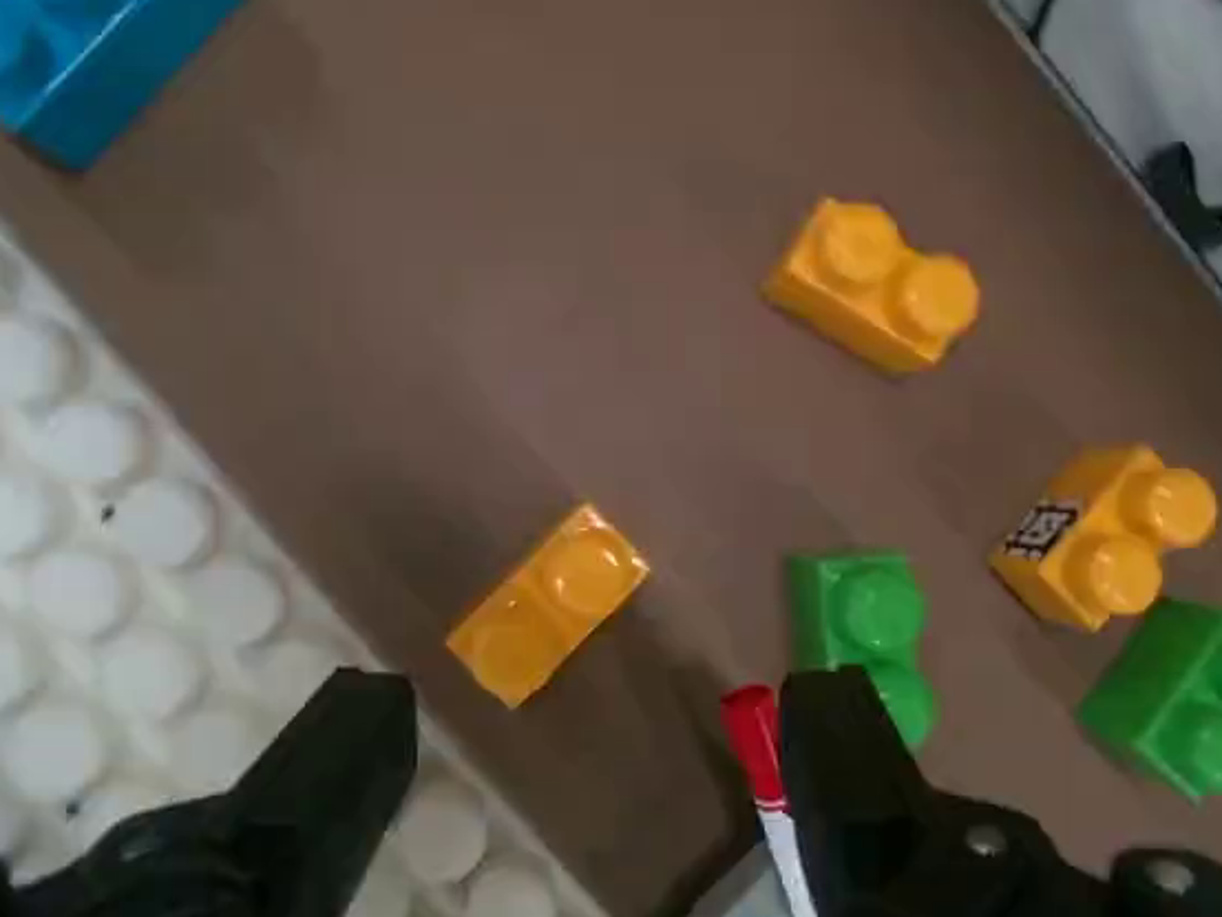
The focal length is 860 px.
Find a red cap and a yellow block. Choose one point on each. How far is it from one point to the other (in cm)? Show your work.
Red cap: pixel (752, 734), depth ≈ 25.7 cm
Yellow block: pixel (546, 602), depth ≈ 26.3 cm
Gap across the image ≈ 7.4 cm
Depth gap = 26.3 - 25.7 = 0.6 cm
Total distance = √(gap across the image² + depth gap²) = √(7.4² + 0.6²) = 7.4 cm
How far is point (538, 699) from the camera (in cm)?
30.1
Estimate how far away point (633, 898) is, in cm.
30.1
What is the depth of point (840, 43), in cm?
34.0
